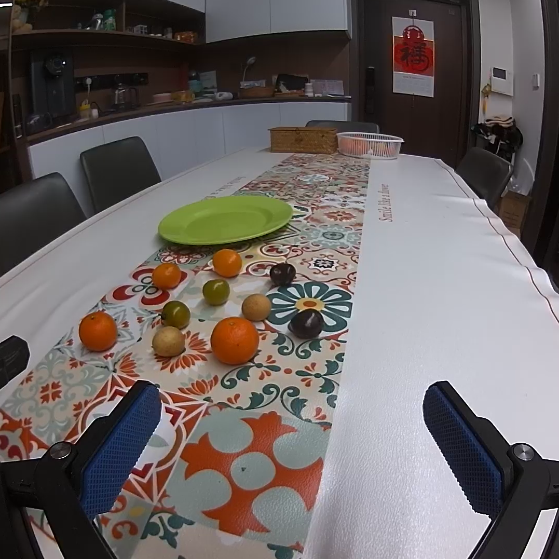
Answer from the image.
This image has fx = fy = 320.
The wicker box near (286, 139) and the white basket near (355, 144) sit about 27.4 centimeters from each other.
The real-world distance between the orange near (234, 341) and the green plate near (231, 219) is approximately 33.3 centimeters.
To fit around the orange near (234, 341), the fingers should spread 3.9 centimeters.
